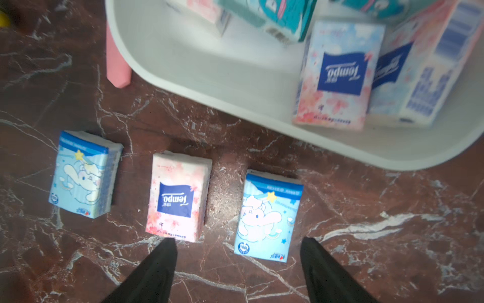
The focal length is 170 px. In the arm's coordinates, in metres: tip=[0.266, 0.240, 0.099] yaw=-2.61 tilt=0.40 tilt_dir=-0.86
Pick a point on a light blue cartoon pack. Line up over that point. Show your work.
Light blue cartoon pack: pixel (273, 194)
Going straight down, the gripper lands at: (244, 203)
Offset right in the picture ≈ 0.027 m
Offset up in the picture ≈ 0.010 m
Picture right, in the arm's axes = (cos(yaw), sin(yaw)) = (cos(-2.61), sin(-2.61)) = (-0.862, -0.507)
Picture up, in the arm's axes = (-sin(yaw), cos(yaw)) = (0.507, -0.862)
Move = offset right × picture right + offset up × picture up = 0.027 × (-0.862, -0.507) + 0.010 × (0.507, -0.862) = (-0.018, -0.022) m
New position = tip + move = (0.266, 0.240) + (-0.018, -0.022) = (0.248, 0.218) m
Distance to move = √((-0.018)² + (-0.022)²) = 0.028 m
Lined up already (within 0.02 m)? 0.028 ≥ 0.02, so no
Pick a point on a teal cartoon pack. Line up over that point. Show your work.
Teal cartoon pack: pixel (279, 17)
Going straight down, the gripper lands at: (244, 203)
Offset right in the picture ≈ 0.027 m
Offset up in the picture ≈ 0.139 m
Picture right, in the arm's axes = (cos(yaw), sin(yaw)) = (cos(-2.61), sin(-2.61)) = (-0.862, -0.507)
Picture up, in the arm's axes = (-sin(yaw), cos(yaw)) = (0.507, -0.862)
Move = offset right × picture right + offset up × picture up = 0.027 × (-0.862, -0.507) + 0.139 × (0.507, -0.862) = (0.047, -0.134) m
New position = tip + move = (0.266, 0.240) + (0.047, -0.134) = (0.313, 0.106) m
Distance to move = √(0.047² + (-0.134)²) = 0.142 m
Lined up already (within 0.02 m)? 0.142 ≥ 0.02, so no
